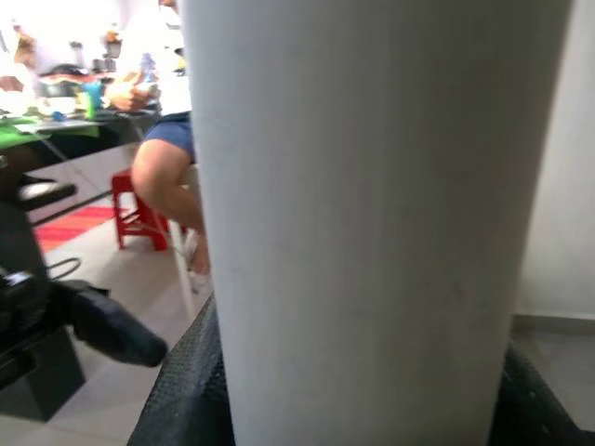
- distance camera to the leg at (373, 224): 49 mm
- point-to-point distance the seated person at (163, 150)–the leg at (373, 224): 1082 mm
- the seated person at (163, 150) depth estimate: 1042 mm
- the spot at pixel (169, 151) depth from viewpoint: 1047 mm
